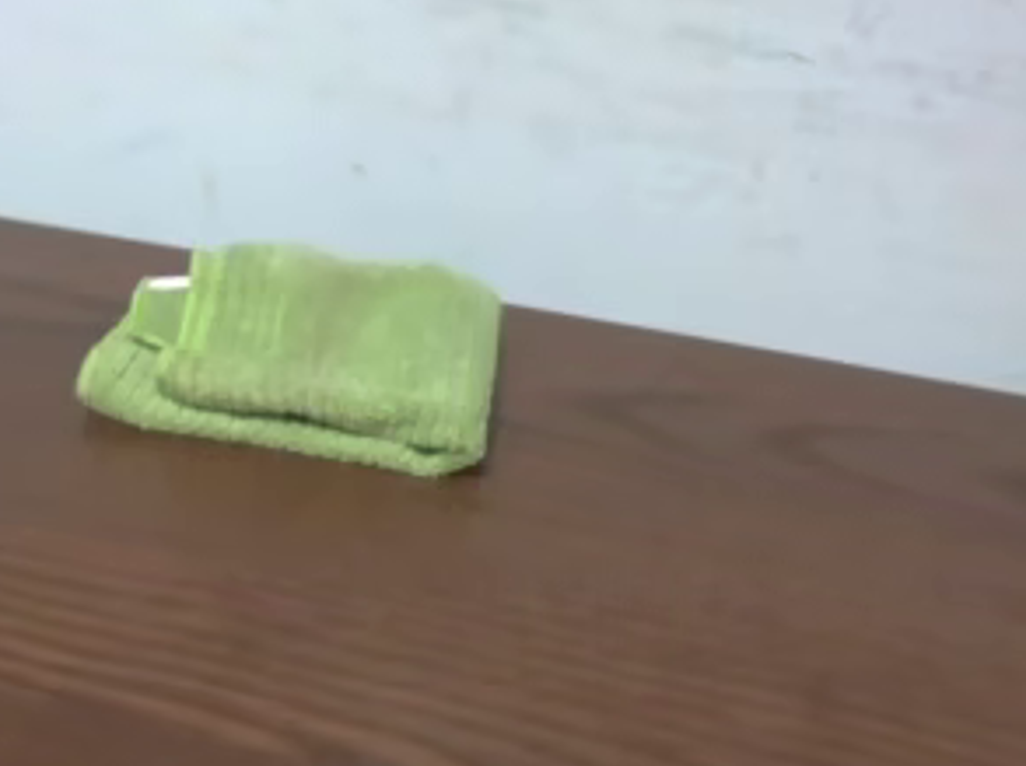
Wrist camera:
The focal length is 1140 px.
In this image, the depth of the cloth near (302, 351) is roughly 48.2cm.
